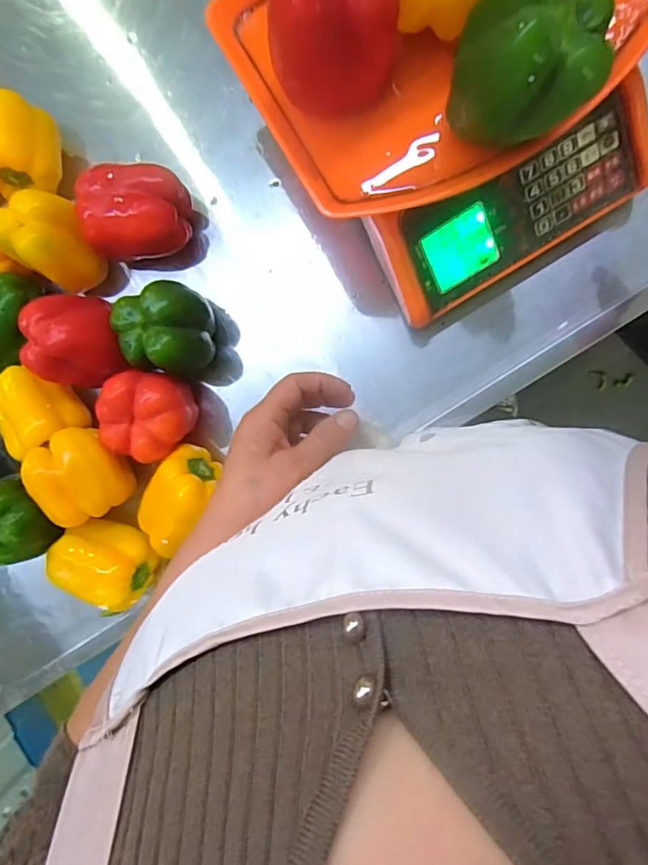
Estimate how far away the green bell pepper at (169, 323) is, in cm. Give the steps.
Edge pixels: (111, 325), (217, 325)
True size: about 9.7 cm
Size in the image = 217 - 111 = 106 px
Focal length: about 510 px
Depth = focal length * true size / size in the image = 510 * 9.7 / 106 = 46.7 cm
